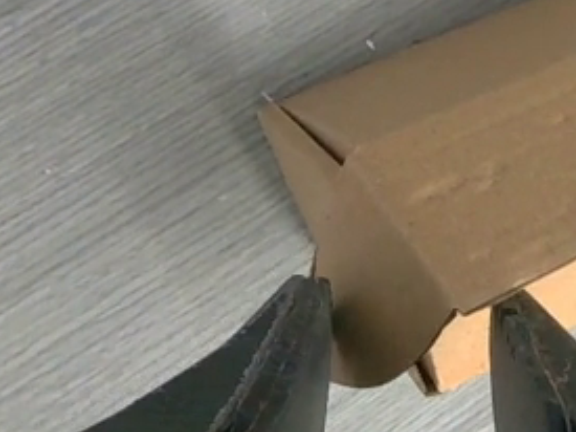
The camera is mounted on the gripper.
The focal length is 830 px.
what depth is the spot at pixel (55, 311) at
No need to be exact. roughly 250 mm
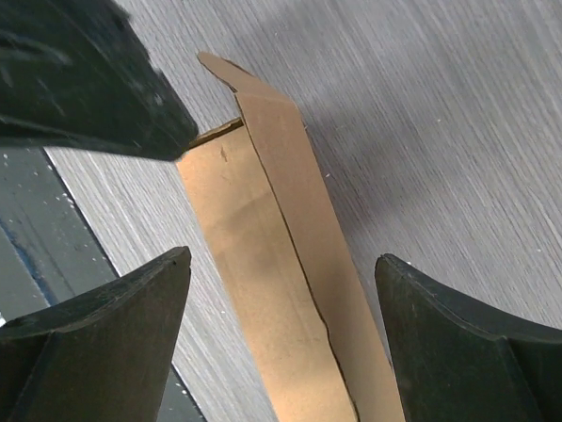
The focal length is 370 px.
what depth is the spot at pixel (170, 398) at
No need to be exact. roughly 287 mm
